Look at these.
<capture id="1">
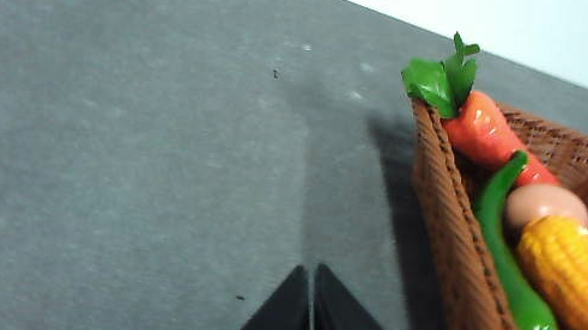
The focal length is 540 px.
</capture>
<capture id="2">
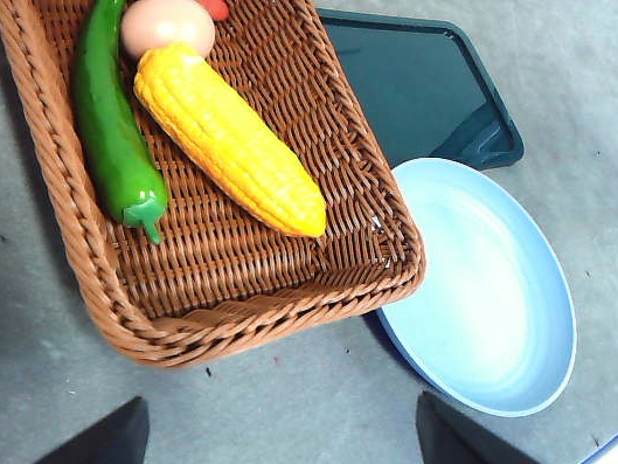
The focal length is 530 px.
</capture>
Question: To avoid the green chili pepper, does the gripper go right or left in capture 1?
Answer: left

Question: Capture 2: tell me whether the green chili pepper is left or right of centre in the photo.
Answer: left

